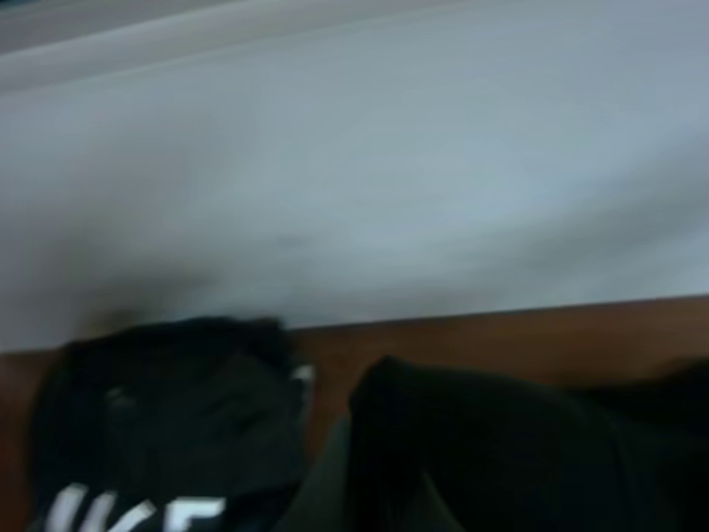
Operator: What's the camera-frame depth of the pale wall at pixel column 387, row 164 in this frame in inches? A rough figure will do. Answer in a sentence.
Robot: The pale wall at pixel column 387, row 164 appears at a camera distance of 14 inches.
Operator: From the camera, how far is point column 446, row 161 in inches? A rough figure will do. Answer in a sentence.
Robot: Point column 446, row 161 lies at roughly 14 inches from the camera.
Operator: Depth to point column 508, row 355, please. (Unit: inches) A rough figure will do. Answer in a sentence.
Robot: The scene depth at point column 508, row 355 is 20 inches.
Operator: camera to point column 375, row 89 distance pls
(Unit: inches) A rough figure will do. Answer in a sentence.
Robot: Point column 375, row 89 lies at roughly 12 inches from the camera.
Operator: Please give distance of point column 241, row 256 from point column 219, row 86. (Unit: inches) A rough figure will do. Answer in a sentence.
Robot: As the crow flies, point column 241, row 256 to point column 219, row 86 is 7 inches.
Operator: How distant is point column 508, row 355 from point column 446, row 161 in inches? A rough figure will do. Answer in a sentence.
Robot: The real-world distance between point column 446, row 161 and point column 508, row 355 is approximately 10 inches.
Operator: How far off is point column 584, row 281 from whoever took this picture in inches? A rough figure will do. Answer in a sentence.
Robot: The picture puts point column 584, row 281 at a depth of 19 inches.
